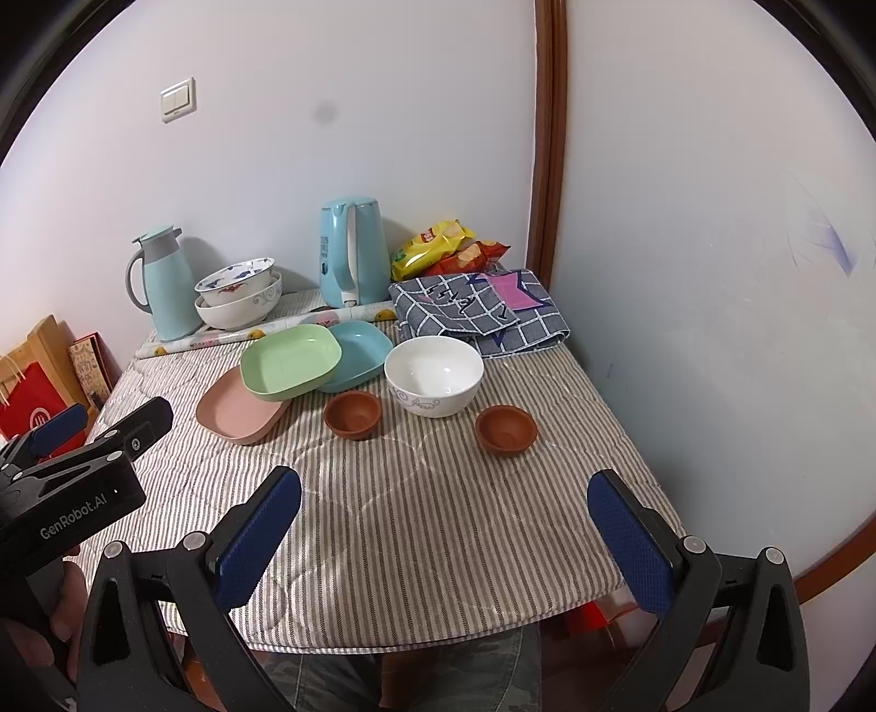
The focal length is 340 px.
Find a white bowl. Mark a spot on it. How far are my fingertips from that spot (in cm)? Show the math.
Where the fingertips would meet: at (447, 465), depth ≈ 12.9 cm
White bowl: at (433, 374), depth ≈ 45.4 cm
Ahead = object depth − fingertip depth = 45.4 − 12.9 = 32.5 cm
Right of the fingertips ≈ -1.7 cm
Down from the fingertips ≈ -3.4 cm
Total distance = √(ahead² + right² + down²) = √(32.5² + (-1.7)² + (-3.4)²) = 32.7 cm
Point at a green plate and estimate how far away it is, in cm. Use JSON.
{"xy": [293, 362], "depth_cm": 45.3}
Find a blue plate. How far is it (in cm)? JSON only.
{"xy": [366, 347], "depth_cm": 52.2}
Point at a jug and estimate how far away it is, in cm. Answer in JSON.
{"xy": [354, 256], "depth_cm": 55.5}
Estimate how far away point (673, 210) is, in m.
0.364
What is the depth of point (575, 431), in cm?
40.6
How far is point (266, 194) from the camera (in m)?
0.570
